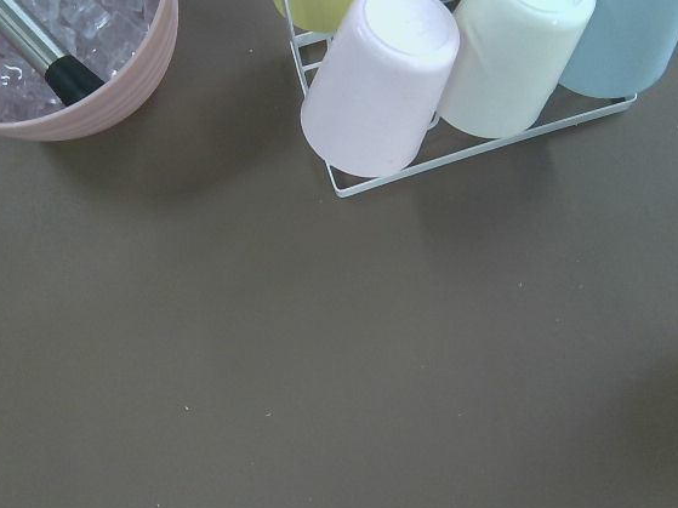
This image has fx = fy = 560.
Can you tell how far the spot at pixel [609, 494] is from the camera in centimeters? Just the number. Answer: 36.8
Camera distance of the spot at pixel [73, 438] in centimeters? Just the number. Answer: 40.1
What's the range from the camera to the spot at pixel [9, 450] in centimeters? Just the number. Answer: 40.2
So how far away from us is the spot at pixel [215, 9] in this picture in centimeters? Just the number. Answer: 45.9
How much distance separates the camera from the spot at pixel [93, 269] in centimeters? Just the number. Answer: 42.4
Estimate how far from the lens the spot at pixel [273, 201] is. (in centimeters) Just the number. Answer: 42.4
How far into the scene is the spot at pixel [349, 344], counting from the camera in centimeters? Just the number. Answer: 39.9
